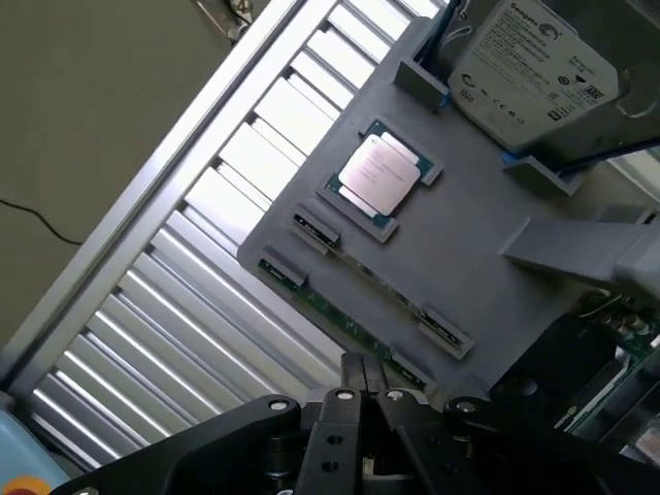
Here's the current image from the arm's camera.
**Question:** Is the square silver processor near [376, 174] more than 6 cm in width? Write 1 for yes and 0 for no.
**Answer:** 0

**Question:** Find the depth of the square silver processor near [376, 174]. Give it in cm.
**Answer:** Around 26.0 cm

